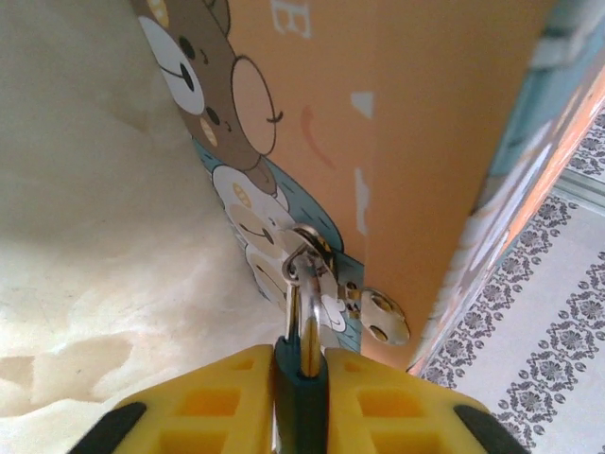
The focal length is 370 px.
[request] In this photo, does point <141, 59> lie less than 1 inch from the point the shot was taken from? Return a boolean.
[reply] false
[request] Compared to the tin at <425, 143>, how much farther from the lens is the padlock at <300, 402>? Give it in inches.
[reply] 1.0 inches
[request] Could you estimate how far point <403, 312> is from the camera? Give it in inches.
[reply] 3.0 inches
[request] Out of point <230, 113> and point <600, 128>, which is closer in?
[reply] point <230, 113>
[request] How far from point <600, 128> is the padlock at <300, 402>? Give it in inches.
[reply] 26.0 inches
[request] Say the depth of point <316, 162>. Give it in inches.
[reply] 2.6 inches
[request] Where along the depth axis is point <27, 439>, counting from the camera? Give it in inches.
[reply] 4.3 inches
